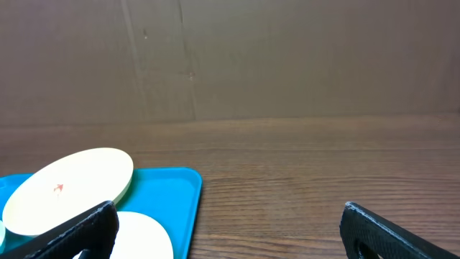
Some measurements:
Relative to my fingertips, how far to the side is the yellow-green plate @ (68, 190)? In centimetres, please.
27.3 cm left
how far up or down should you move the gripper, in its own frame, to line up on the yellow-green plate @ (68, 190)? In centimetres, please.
18.7 cm down
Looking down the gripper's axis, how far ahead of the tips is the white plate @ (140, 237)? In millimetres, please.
138 mm
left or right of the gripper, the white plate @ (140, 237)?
left
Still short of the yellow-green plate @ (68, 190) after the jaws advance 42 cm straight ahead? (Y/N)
N
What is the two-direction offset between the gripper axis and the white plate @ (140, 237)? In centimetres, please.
11.2 cm left and 17.7 cm down
